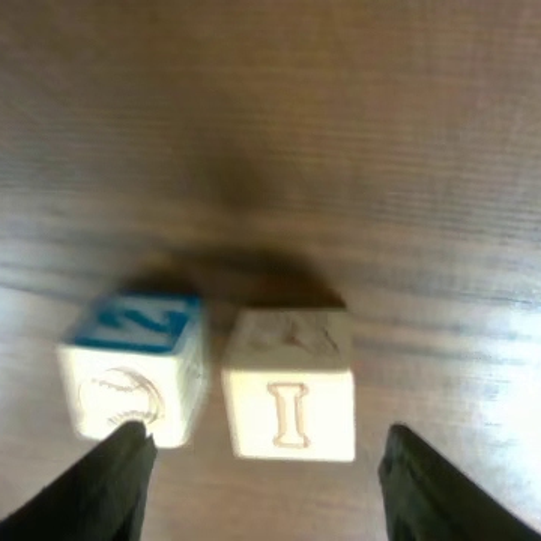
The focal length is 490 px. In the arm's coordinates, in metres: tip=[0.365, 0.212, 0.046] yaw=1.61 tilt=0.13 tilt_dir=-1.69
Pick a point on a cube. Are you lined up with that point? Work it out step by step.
Cube: at (286, 373)
Where the gripper would land: (277, 367)
Offset right in the image ≈ 0.003 m
Offset up in the image ≈ 0.000 m
Image right, in the arm's axes = (cos(yaw), sin(yaw)) = (cos(1.61), sin(1.61)) = (-0.039, 0.999)
Image up, in the arm's axes = (-sin(yaw), cos(yaw)) = (-0.999, -0.039)
Move = offset right × image right + offset up × image up = 0.003 × (-0.039, 0.999) + 0.000 × (-0.999, -0.039) = (0.000, 0.003) m
Target = tip + move = (0.365, 0.212) + (0.000, 0.003) = (0.365, 0.215) m
Distance to move = √(0.000² + 0.003²) = 0.003 m
Lined up (within 0.02 m)? 0.003 < 0.02, so yes
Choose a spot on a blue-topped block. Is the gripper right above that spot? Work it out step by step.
Blue-topped block: at (139, 322)
Where the gripper would land: (277, 367)
Offset right in the image ≈ -0.039 m
Offset up in the image ≈ 0.004 m
Image right, in the arm's axes = (cos(yaw), sin(yaw)) = (cos(1.61), sin(1.61)) = (-0.039, 0.999)
Image up, in the arm's axes = (-sin(yaw), cos(yaw)) = (-0.999, -0.039)
Move = offset right × image right + offset up × image up = -0.039 × (-0.039, 0.999) + 0.004 × (-0.999, -0.039) = (-0.002, -0.039) m
Target = tip + move = (0.365, 0.212) + (-0.002, -0.039) = (0.363, 0.173) m
Distance to move = √((-0.002)² + (-0.039)²) = 0.039 m
Lined up (within 0.02 m)? 0.039 ≥ 0.02, so no
